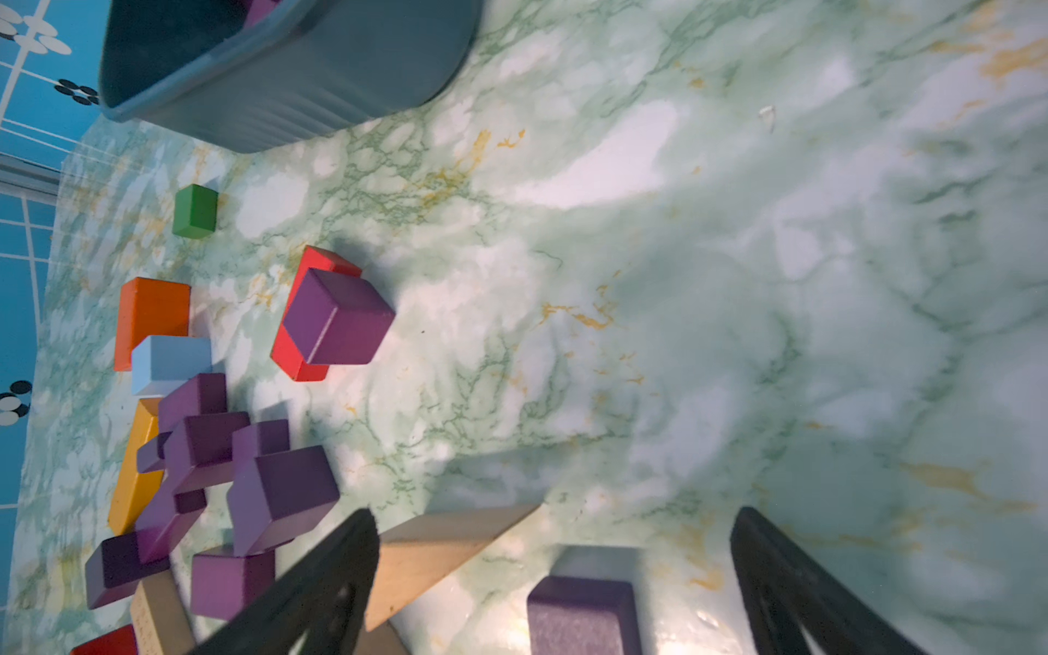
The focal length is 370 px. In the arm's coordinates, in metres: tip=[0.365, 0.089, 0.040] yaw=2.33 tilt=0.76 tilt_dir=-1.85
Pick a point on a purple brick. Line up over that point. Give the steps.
Purple brick: at (583, 612)
Spot straight below the gripper: (587, 496)
Gap right in the image ≈ 0.003 m
Gap up in the image ≈ -0.025 m
Image right, in the arm's axes = (cos(yaw), sin(yaw)) = (cos(2.33), sin(2.33)) = (-0.688, 0.725)
Image up, in the arm's axes = (-sin(yaw), cos(yaw)) = (-0.725, -0.688)
Move = gap right × image right + gap up × image up = 0.003 × (-0.688, 0.725) + (-0.025) × (-0.725, -0.688) = (0.016, 0.019) m
Target = tip + move = (0.365, 0.089) + (0.016, 0.019) = (0.381, 0.108) m
Distance to move = √(0.016² + 0.019²) = 0.025 m
Lined up already (within 0.02 m)? 0.025 ≥ 0.02, so no
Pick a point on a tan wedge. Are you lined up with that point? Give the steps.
Tan wedge: at (444, 545)
Spot straight below the gripper: (587, 496)
Gap right in the image ≈ -0.036 m
Gap up in the image ≈ -0.010 m
Image right, in the arm's axes = (cos(yaw), sin(yaw)) = (cos(2.33), sin(2.33)) = (-0.688, 0.725)
Image up, in the arm's axes = (-sin(yaw), cos(yaw)) = (-0.725, -0.688)
Move = gap right × image right + gap up × image up = -0.036 × (-0.688, 0.725) + (-0.010) × (-0.725, -0.688) = (0.032, -0.019) m
Target = tip + move = (0.365, 0.089) + (0.032, -0.019) = (0.397, 0.070) m
Distance to move = √(0.032² + (-0.019)²) = 0.037 m
Lined up (within 0.02 m)? 0.037 ≥ 0.02, so no
